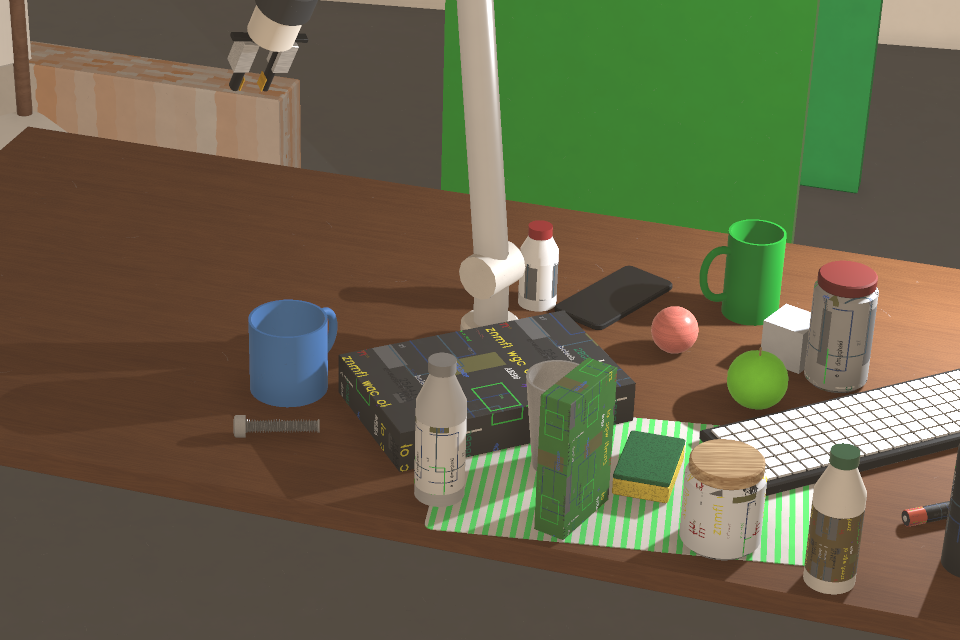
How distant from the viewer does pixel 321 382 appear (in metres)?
2.584

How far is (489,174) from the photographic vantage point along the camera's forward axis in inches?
101.96

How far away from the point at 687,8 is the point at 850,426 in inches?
66.80

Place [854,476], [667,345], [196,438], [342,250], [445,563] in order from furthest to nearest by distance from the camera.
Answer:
[445,563]
[342,250]
[667,345]
[196,438]
[854,476]

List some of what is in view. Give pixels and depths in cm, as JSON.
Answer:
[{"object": "jar", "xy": [723, 499], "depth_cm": 228.7}]

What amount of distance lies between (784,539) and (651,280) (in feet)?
1.876

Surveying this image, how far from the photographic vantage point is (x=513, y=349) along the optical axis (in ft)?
8.529

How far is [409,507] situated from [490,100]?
0.484 meters

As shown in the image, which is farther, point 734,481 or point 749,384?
point 749,384

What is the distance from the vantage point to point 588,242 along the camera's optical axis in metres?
2.960

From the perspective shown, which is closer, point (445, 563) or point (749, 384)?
point (749, 384)

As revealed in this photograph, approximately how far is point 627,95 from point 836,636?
119.3 cm

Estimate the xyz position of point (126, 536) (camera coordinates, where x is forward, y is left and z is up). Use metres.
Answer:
(3.674, 0.579, -0.355)

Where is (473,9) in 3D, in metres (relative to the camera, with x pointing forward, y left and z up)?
(2.505, 0.007, 0.347)

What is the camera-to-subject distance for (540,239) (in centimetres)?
275.1

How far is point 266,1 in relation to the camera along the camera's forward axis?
105.10 inches

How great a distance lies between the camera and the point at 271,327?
2.615m

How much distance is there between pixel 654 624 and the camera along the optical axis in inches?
138.07
